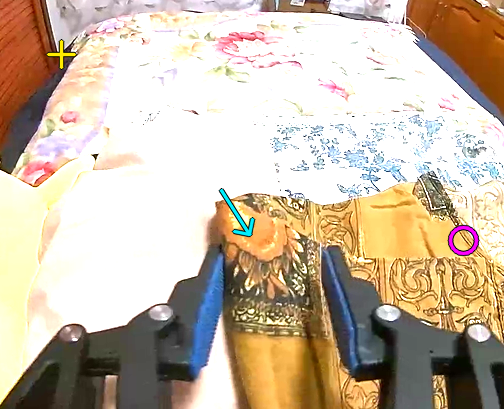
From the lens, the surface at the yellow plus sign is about 33.6 inches away.
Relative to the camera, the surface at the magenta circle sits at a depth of 6.8 inches.
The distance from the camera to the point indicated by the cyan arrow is 4.7 inches.
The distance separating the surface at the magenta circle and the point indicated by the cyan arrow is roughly 6.0 inches.
